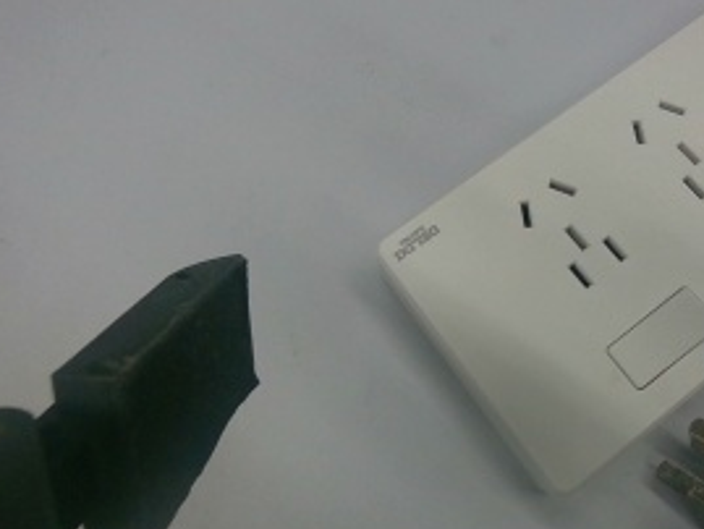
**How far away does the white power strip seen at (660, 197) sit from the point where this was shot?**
15.2 cm.

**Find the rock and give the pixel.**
Not visible.

